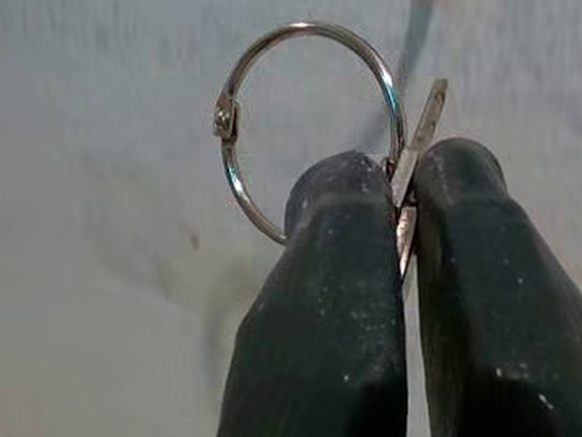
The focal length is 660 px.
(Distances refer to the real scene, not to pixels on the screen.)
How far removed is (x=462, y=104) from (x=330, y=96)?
0.035m

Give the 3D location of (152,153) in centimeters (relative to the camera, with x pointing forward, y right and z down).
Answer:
(20.8, -4.3, -2.1)

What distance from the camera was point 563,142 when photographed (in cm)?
14.0

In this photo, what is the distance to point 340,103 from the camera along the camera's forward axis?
0.164 meters

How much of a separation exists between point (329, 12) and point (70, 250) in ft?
0.494

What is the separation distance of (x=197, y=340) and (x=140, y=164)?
0.229 feet

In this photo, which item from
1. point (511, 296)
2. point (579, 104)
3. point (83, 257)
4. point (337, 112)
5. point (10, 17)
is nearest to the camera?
point (511, 296)

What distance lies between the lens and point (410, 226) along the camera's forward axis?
0.295 ft

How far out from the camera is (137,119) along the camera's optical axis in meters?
0.204

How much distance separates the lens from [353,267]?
67 mm

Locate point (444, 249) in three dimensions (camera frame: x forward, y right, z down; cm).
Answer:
(7.3, 1.7, 0.3)

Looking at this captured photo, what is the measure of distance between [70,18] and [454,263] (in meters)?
0.165

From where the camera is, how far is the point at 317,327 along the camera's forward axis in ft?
0.202

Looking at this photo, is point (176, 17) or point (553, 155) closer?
point (553, 155)

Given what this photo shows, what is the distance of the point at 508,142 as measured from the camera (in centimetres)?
14.6

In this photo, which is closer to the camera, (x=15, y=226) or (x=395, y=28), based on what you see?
(x=395, y=28)

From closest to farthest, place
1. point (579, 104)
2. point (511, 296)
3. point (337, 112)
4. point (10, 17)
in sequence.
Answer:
point (511, 296)
point (579, 104)
point (337, 112)
point (10, 17)

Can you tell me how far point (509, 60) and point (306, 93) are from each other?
2.11 inches

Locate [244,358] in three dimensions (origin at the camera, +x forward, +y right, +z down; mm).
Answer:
(63, -4, 13)

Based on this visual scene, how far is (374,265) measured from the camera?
6.8 cm

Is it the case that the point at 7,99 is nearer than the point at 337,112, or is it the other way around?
the point at 337,112

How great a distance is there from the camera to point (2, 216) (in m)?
0.266

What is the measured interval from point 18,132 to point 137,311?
7.7 cm
